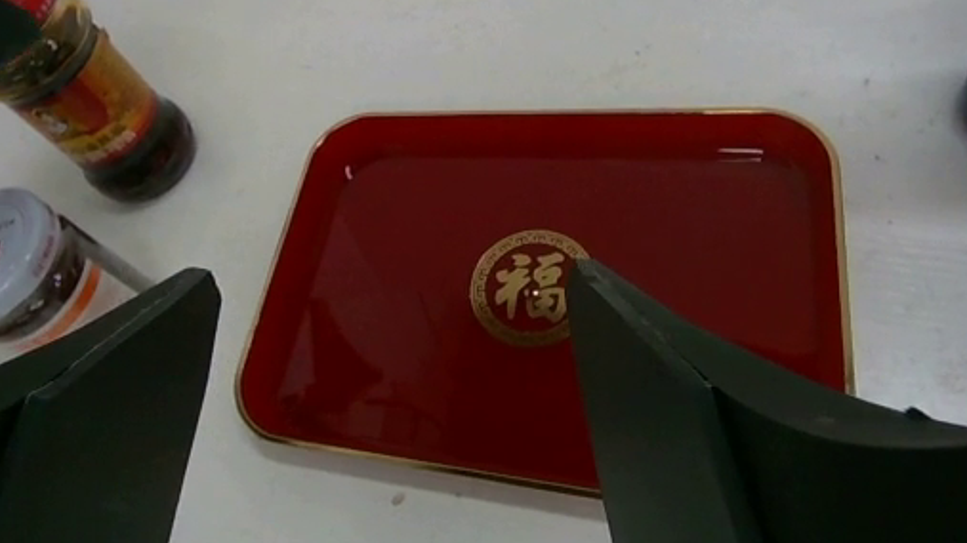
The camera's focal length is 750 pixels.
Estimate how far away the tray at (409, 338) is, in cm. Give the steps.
Real span ≈ 16.7 cm
Edges: (541, 112), (545, 486)
Apparent span = √((545 − 541)² + (486 − 112)²) = 374 px
Distance from the camera = focal length × real span ÷ apparent span = 750 × 16.7 ÷ 374 = 33.5 cm
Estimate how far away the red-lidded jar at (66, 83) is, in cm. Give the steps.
Real span ≈ 5.5 cm
Edges: (26, 120), (112, 43)
Apparent span = √((112 − 26)² + (120 − 43)²) = 115 px
Distance from the camera = focal length × real span ÷ apparent span = 750 × 5.5 ÷ 115 = 35.9 cm
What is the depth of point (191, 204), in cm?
41.7
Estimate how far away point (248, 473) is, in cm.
32.3
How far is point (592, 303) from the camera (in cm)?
12.9
